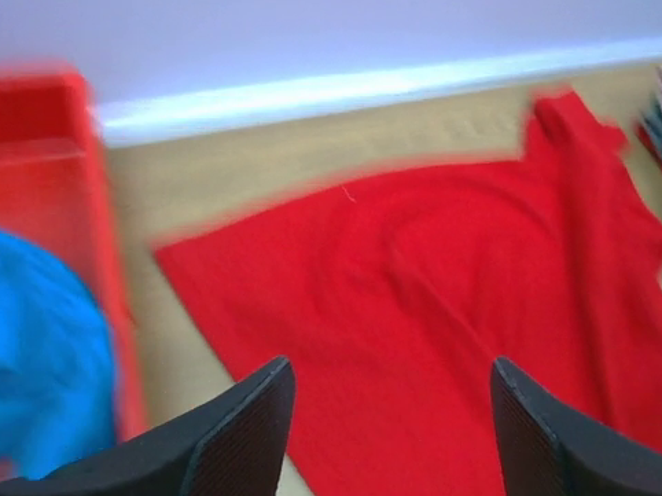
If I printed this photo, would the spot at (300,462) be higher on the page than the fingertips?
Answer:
no
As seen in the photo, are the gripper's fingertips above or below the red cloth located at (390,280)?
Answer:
below
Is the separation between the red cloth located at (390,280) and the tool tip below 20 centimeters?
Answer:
no
